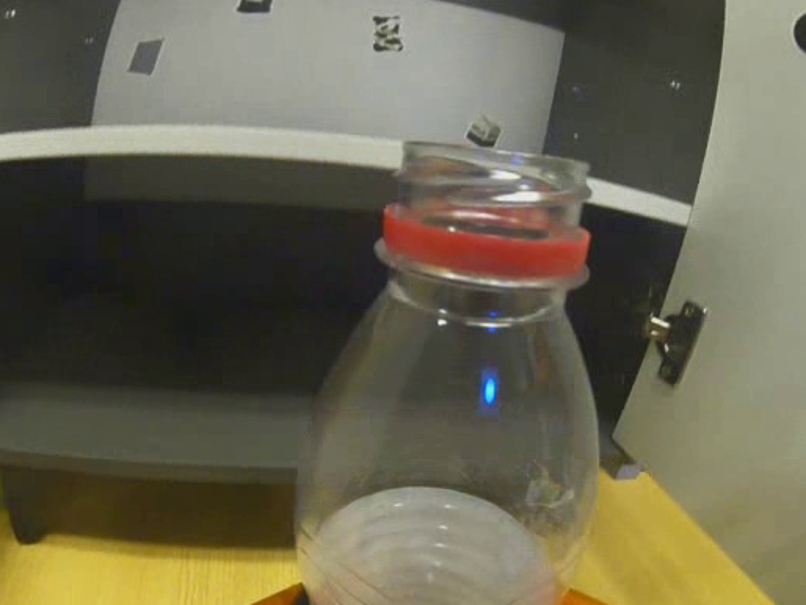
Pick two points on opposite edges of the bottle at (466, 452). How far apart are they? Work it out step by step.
True size ≈ 5.2 cm
Opposite edges: (311, 433), (596, 468)
Size in the image = √((596 - 311)² + (468 - 433)²) = 287 px
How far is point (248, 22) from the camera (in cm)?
38.1
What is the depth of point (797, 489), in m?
0.201
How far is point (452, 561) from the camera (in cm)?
8.2
